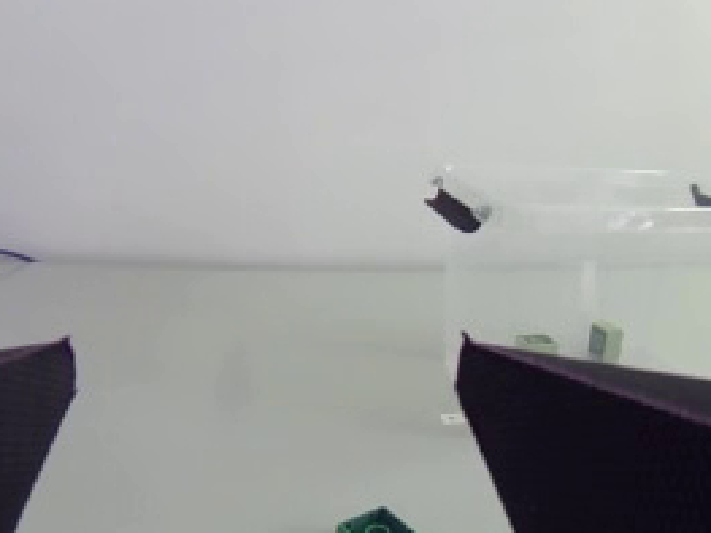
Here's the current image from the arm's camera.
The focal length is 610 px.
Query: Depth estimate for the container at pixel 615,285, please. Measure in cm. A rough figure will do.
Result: Around 42cm.
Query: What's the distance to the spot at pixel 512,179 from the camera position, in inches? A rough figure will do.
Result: Around 22in.
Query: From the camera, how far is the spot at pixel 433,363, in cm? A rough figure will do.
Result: Around 56cm.
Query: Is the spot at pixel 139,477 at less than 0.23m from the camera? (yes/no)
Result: No.
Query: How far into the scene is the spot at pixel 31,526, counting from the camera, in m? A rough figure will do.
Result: Around 0.30m.
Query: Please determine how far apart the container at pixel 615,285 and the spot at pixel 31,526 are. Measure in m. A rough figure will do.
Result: Around 0.42m.
